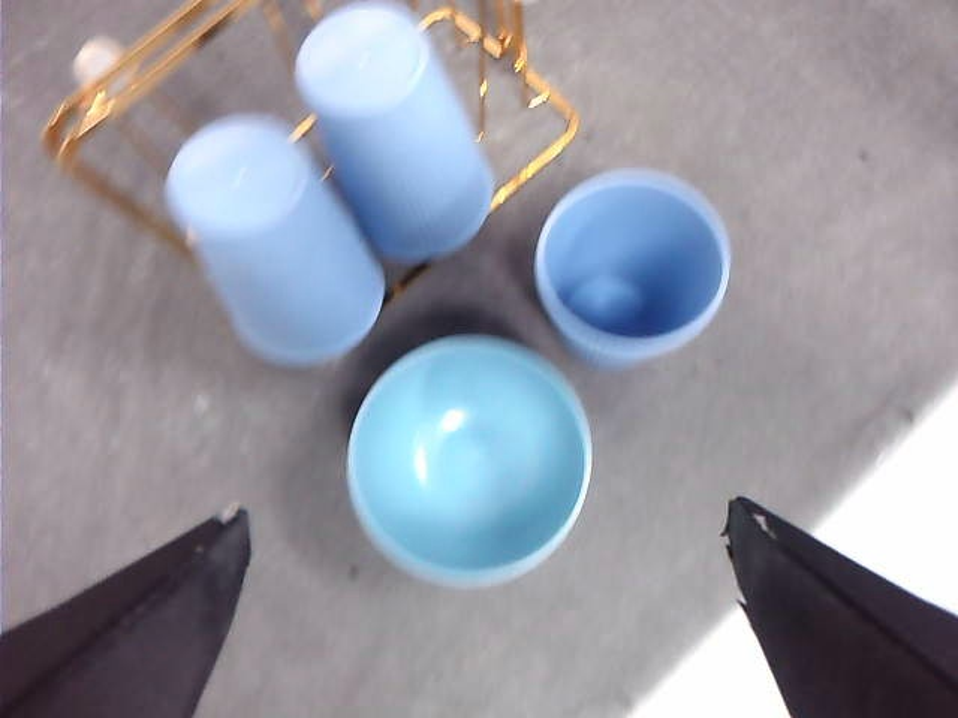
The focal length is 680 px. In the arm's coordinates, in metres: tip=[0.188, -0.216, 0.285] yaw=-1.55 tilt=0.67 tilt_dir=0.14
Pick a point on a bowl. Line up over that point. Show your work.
Bowl: pixel (470, 445)
Spot straight below the gripper: (534, 553)
Gap right in the picture ≈ -0.036 m
Gap up in the picture ≈ 0.060 m
Picture right, in the arm's axes = (cos(yaw), sin(yaw)) = (cos(-1.55), sin(-1.55)) = (0.021, -1.000)
Picture up, in the arm's axes = (-sin(yaw), cos(yaw)) = (1.000, 0.021)
Move = gap right * picture right + gap up * picture up = -0.036 * (0.021, -1.000) + 0.060 * (1.000, 0.021) = (0.059, 0.037) m
Target = tip + move = (0.188, -0.216) + (0.059, 0.037) = (0.247, -0.179) m
Distance to move = sqrt(0.059^2 + 0.037^2) = 0.070 m
Lined up to begin with (within 0.02 m)? 0.070 >= 0.02, so no
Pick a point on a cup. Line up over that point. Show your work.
Cup: pixel (633, 258)
Spot straight below the gripper: (534, 553)
Gap right in the picture ≈ 0.058 m
Gap up in the picture ≈ 0.156 m
Picture right, in the arm's axes = (cos(yaw), sin(yaw)) = (cos(-1.55), sin(-1.55)) = (0.021, -1.000)
Picture up, in the arm's axes = (-sin(yaw), cos(yaw)) = (1.000, 0.021)
Move = gap right * picture right + gap up * picture up = 0.058 * (0.021, -1.000) + 0.156 * (1.000, 0.021) = (0.157, -0.055) m
Target = tip + move = (0.188, -0.216) + (0.157, -0.055) = (0.345, -0.271) m
Distance to move = sqrt(0.157^2 + (-0.055)^2) = 0.166 m
Lined up to begin with (within 0.02 m)? 0.166 >= 0.02, so no
